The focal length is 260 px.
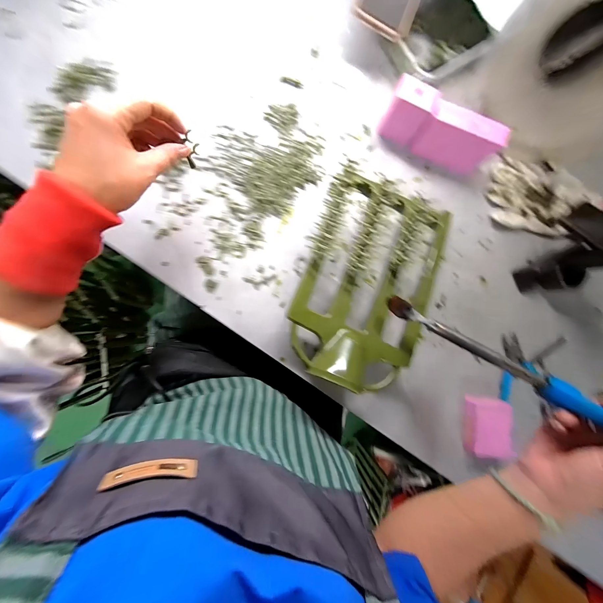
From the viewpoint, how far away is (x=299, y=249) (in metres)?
0.380

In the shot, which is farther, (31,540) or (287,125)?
(287,125)

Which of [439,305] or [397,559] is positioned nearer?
[397,559]

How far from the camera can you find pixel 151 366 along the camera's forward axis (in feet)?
1.198

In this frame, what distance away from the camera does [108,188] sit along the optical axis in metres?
0.223

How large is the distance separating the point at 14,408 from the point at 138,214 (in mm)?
251

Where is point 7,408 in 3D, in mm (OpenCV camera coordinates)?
(-253, 92, 222)

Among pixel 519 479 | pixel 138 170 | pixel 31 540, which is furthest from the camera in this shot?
pixel 519 479

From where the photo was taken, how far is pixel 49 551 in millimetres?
132

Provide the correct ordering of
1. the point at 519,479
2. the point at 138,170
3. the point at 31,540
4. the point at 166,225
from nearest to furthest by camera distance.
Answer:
the point at 31,540, the point at 138,170, the point at 519,479, the point at 166,225

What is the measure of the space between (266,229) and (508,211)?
1.296 ft

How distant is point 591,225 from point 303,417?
1.573 feet

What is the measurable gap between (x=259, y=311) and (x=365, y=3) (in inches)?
17.86

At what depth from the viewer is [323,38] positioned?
0.411 meters

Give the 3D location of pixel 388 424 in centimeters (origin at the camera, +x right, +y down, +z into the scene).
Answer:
(12.7, 17.9, 37.7)

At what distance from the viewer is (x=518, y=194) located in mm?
426

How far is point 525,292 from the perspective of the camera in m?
0.426

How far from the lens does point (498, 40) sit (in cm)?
36.9

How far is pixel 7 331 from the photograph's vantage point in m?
0.210

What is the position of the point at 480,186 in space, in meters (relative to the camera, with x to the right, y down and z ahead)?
(0.295, -0.190, 0.425)

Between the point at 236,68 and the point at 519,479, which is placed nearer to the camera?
the point at 519,479

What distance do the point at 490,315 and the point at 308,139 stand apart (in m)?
0.404

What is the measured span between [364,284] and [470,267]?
183 mm
